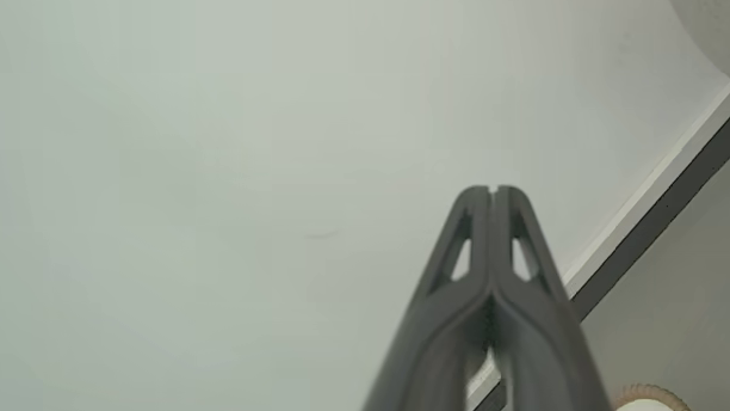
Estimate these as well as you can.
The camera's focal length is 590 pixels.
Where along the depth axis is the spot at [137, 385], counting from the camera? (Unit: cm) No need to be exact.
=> Around 85cm.
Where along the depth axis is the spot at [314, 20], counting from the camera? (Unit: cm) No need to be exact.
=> Around 57cm.
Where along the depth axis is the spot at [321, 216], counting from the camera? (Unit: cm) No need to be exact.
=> Around 69cm.
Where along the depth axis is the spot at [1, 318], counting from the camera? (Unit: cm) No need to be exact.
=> Around 79cm.
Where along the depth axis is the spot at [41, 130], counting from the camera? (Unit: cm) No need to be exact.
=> Around 65cm.
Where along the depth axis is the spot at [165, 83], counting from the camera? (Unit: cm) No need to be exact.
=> Around 61cm.
